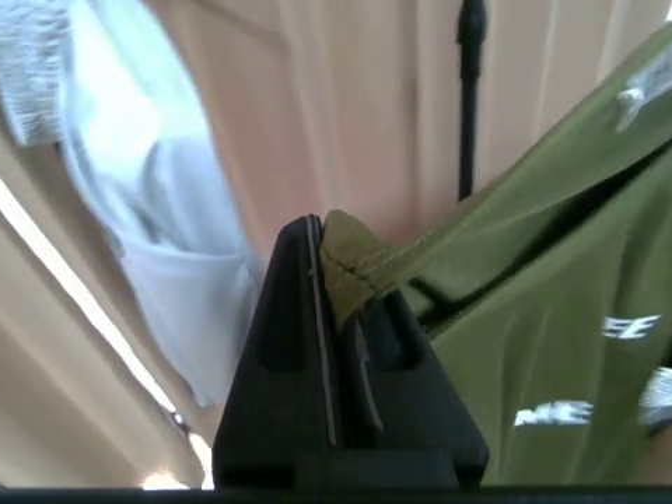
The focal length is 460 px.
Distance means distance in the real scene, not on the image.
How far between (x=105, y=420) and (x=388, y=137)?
0.71 metres

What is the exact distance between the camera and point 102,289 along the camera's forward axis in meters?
0.65

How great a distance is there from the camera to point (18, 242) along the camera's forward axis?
55.4 cm

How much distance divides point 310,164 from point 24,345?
512 millimetres

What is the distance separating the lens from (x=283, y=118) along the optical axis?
0.69m

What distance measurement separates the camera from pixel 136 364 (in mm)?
755

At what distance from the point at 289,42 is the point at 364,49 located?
0.429 feet

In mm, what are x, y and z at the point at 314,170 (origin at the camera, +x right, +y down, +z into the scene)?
(-40, -136, 763)

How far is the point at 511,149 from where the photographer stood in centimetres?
99.9

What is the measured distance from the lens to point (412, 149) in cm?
85.6

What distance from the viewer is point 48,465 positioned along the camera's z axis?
28.95 inches

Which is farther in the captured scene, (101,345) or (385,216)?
(385,216)

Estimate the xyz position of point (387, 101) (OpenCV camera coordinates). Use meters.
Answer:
(0.081, -0.251, 0.774)

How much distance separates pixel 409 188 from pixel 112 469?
2.575 ft

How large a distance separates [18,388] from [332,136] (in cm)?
61.7

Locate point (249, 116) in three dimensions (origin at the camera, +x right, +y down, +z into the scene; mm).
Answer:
(-128, -198, 658)

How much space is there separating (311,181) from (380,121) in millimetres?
155

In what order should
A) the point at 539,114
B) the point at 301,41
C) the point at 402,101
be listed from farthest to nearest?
the point at 539,114
the point at 402,101
the point at 301,41

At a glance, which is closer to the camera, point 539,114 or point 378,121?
point 378,121

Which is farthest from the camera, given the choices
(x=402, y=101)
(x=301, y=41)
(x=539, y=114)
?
(x=539, y=114)

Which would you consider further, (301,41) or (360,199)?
(360,199)

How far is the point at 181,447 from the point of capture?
934mm

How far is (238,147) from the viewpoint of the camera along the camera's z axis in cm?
67.2
